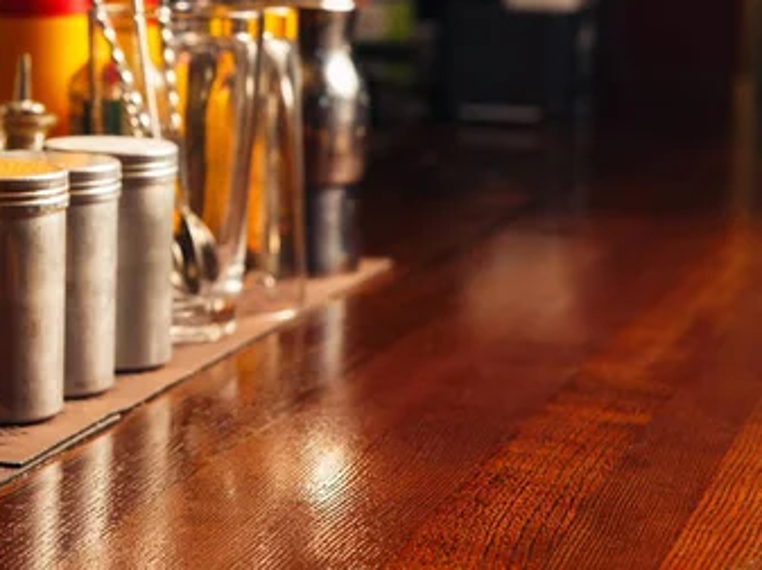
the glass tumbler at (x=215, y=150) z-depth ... 1376mm
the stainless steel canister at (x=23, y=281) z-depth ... 1147mm
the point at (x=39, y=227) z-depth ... 1152mm
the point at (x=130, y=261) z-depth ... 1253mm
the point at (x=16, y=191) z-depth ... 1144mm
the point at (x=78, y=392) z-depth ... 1214mm
